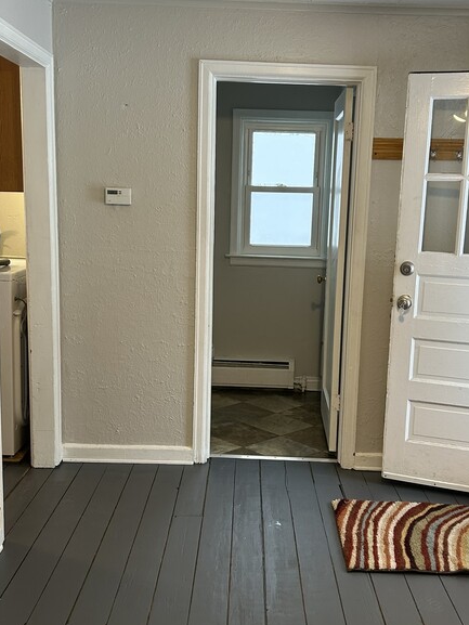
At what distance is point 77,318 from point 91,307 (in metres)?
0.10

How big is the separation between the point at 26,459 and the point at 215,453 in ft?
3.32

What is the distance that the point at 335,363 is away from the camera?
3.59 m

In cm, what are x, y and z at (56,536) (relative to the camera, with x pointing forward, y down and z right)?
(269, 93, -73)

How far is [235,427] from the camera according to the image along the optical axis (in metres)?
4.11

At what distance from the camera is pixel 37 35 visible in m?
2.92

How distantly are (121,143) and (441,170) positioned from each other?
5.09ft

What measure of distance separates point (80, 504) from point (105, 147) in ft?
5.62

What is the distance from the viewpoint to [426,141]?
299 cm

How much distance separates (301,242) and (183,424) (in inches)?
76.9

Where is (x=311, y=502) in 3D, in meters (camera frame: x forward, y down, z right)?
(3.06, 0.90, 0.36)

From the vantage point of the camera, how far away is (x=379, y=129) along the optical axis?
3203 millimetres

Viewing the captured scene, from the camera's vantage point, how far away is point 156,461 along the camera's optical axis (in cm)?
346

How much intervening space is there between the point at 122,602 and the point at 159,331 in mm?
1437

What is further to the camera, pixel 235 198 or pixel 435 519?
pixel 235 198

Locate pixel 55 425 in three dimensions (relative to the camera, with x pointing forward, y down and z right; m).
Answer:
(3.35, 0.58, -0.92)

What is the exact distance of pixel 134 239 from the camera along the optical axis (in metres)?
3.30

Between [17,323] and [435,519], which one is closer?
[435,519]

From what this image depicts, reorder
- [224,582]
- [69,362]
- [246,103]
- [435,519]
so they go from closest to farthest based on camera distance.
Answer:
[224,582] < [435,519] < [69,362] < [246,103]

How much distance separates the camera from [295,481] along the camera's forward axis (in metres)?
3.28

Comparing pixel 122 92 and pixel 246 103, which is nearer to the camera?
pixel 122 92

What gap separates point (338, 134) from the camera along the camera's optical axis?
12.2 feet

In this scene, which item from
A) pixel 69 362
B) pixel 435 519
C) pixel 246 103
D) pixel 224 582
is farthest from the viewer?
pixel 246 103
